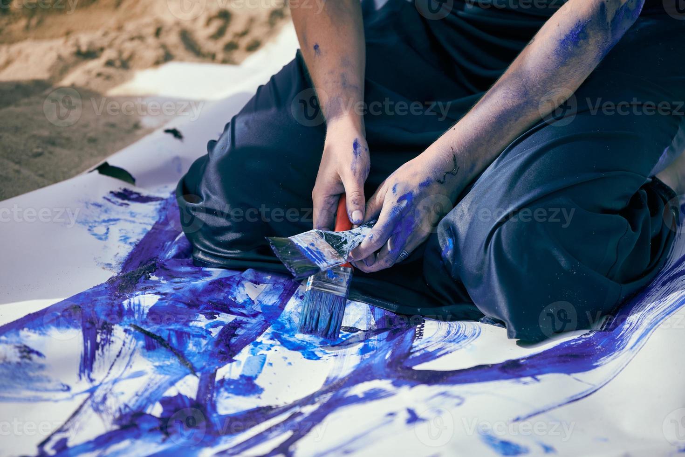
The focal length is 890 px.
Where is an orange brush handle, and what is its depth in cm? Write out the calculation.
Location: (342, 219)
Endpoints: (341, 195), (346, 266)
Size in the image = √((346 - 341)² + (266 - 195)²) = 71 px
Actual size ≈ 8.6 cm
Depth = focal length · actual size / size in the image = 890 · 8.6 / 71 = 107.8 cm
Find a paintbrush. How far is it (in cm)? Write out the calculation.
Location: (328, 291)
Endpoints: (317, 335), (345, 195)
Size in the image = √((345 - 317)² + (335 - 195)²) = 143 px
Actual size ≈ 16.4 cm
Depth = focal length · actual size / size in the image = 890 · 16.4 / 143 = 102.1 cm
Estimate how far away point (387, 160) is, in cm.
114.4
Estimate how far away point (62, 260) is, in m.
1.191
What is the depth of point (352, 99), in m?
1.160
